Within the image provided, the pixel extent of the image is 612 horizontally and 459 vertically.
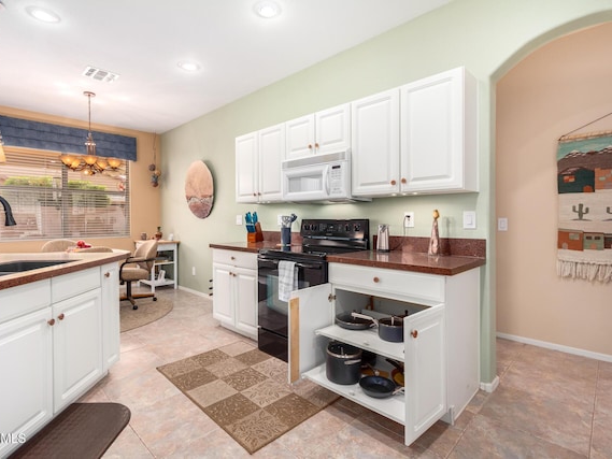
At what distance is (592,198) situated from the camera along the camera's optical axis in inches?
107

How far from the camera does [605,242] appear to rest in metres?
2.69

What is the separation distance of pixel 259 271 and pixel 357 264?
40.8 inches

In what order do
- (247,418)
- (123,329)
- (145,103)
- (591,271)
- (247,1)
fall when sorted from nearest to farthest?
(247,418) → (247,1) → (591,271) → (123,329) → (145,103)

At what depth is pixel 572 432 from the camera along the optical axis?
183cm

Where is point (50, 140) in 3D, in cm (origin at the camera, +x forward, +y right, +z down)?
(453, -358, -125)

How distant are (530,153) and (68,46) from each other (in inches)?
164

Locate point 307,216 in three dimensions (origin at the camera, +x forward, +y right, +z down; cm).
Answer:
(337, 1, -13)

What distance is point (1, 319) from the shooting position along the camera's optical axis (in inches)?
56.6

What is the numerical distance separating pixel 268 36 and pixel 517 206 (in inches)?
105

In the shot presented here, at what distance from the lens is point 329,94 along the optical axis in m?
3.16

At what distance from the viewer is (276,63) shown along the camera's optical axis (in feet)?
10.7

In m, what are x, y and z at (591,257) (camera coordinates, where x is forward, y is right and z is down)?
(2.74, 2.26, 0.22)

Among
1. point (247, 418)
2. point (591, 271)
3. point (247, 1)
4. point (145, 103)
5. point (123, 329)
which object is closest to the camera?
point (247, 418)

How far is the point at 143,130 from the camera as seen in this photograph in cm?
547

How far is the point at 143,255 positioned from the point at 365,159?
3.26 metres

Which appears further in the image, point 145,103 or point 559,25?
point 145,103

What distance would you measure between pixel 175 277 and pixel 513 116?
4.90 meters

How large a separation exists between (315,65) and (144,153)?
366 centimetres

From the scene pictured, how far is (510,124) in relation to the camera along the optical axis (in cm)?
314

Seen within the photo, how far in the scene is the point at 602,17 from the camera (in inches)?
75.1

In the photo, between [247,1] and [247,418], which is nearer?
[247,418]

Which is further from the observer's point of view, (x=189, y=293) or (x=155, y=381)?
(x=189, y=293)
